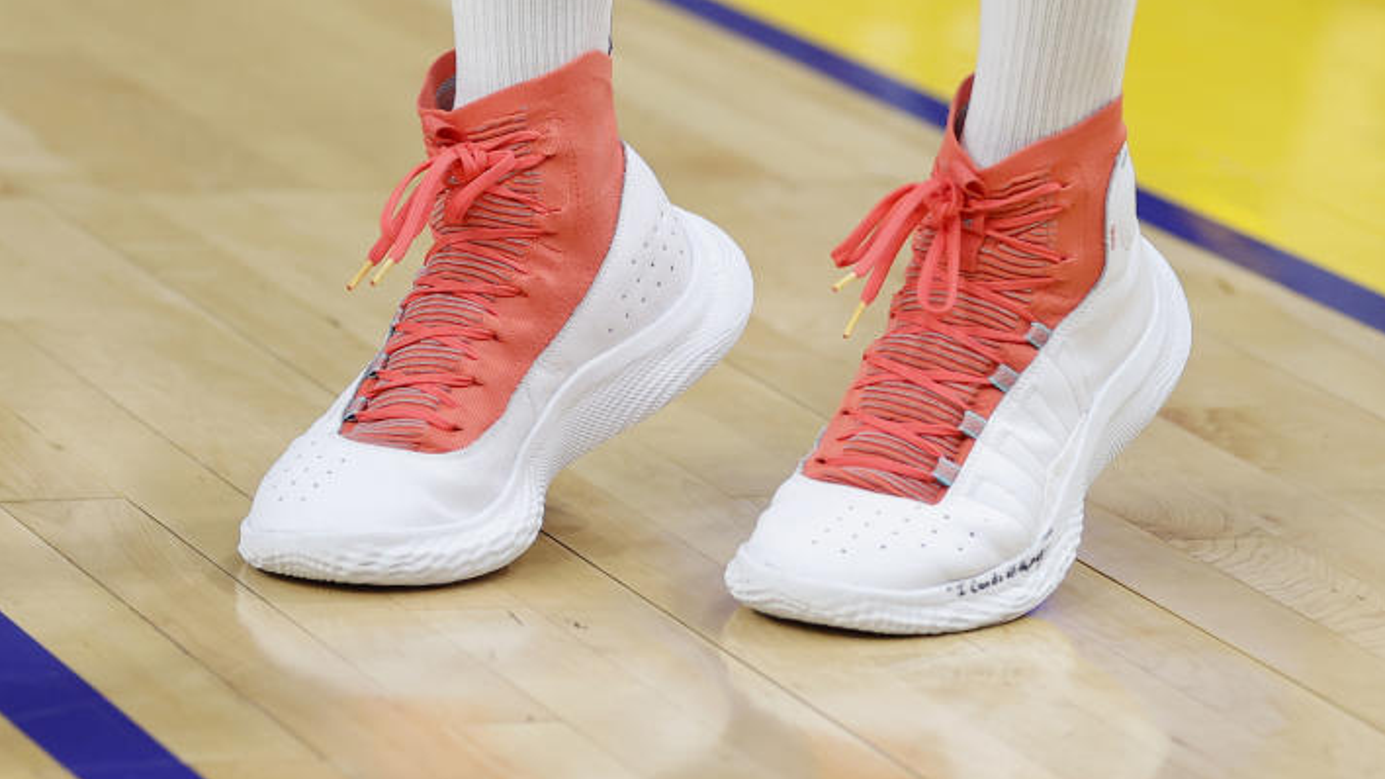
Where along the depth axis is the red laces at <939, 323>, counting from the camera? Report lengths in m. Roughly 1.797 m from the viewpoint.
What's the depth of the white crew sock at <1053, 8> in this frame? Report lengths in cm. The camera is 175.6 cm from the white crew sock at <1053, 8>.
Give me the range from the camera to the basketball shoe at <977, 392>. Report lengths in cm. 178.8 cm or so.
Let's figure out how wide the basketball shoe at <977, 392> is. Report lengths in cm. Somewhere near 12.6 cm.
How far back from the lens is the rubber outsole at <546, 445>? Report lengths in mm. Estimated at 1834 mm.
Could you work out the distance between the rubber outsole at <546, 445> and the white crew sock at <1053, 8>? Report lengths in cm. Estimated: 30.3 cm.
